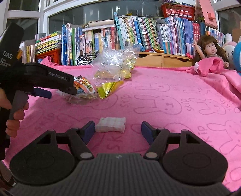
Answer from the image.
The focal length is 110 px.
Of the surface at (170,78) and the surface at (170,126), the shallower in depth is the surface at (170,126).
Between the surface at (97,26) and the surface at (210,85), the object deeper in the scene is the surface at (97,26).
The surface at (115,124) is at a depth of 155 mm.
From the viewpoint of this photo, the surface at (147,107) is 212 mm away.
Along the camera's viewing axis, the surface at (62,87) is 165 mm out.
